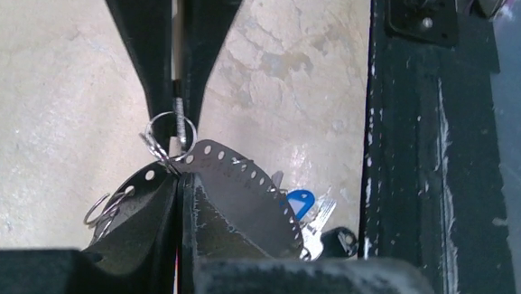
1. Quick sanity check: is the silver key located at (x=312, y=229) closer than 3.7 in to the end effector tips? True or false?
False.
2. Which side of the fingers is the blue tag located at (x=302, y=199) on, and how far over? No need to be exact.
Right: 3 in.
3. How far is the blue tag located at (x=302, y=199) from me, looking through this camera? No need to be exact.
Roughly 11 in.
